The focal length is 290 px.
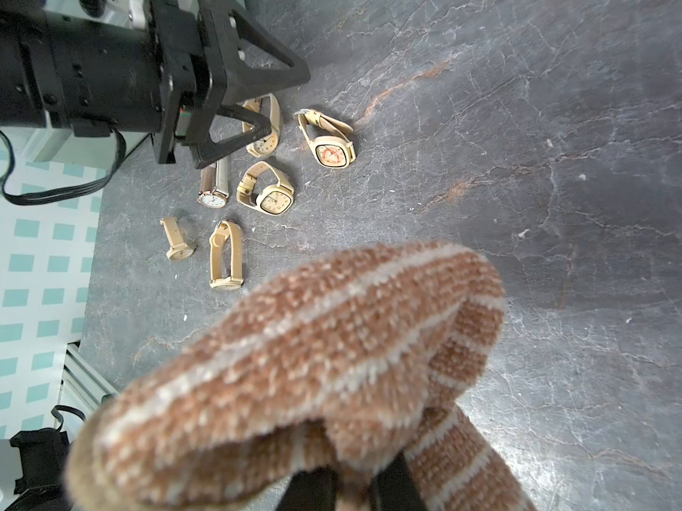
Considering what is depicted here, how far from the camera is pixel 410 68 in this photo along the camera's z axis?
0.842 feet

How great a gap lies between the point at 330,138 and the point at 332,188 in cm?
4.4

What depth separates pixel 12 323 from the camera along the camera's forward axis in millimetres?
563

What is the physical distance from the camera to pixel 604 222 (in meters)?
0.180

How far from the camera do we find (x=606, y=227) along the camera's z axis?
0.179m

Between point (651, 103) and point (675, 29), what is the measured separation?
4.2 cm

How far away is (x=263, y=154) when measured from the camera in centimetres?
33.6

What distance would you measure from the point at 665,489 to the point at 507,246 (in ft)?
0.486

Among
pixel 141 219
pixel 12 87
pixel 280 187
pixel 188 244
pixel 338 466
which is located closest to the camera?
pixel 338 466

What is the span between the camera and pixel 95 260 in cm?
59.6

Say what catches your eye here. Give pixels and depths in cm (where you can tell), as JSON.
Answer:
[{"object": "watch", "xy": [331, 146], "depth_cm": 27.7}, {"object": "cloth", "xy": [299, 356]}]

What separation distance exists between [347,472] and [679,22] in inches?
11.18

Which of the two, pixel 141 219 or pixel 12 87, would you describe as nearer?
pixel 12 87

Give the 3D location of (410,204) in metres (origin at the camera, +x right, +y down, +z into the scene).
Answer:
(0.060, -0.042, 0.249)

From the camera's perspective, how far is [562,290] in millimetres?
189

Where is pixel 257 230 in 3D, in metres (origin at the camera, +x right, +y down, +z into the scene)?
(-0.097, -0.028, 0.350)

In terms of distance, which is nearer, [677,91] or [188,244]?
[677,91]

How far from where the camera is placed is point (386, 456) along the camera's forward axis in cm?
6.4
